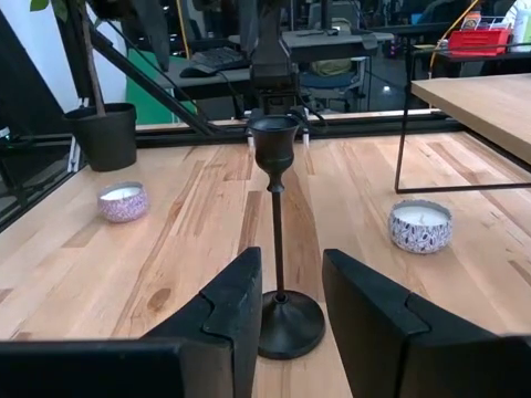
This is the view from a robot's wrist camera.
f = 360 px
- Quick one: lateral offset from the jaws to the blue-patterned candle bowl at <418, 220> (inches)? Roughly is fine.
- Right by 6 inches.
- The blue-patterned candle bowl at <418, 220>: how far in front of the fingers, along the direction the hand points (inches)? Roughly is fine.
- 10 inches.
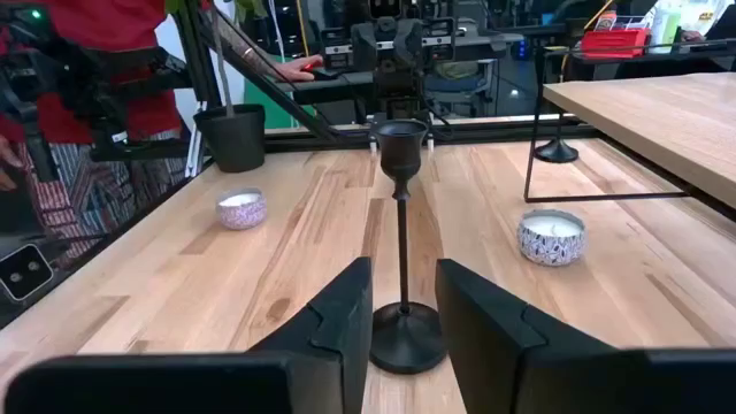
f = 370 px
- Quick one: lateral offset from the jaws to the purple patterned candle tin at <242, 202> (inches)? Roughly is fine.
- Left by 7 inches.
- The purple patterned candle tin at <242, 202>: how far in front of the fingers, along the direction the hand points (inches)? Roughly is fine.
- 14 inches.
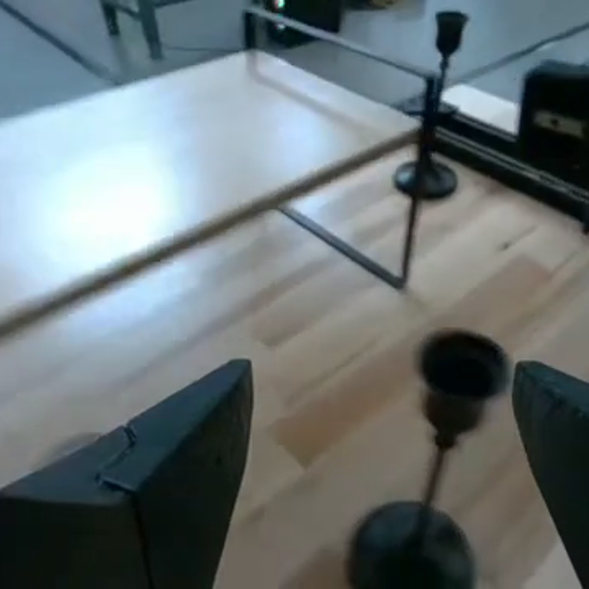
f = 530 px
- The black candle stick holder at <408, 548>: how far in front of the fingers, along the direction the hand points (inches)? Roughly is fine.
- 5 inches.
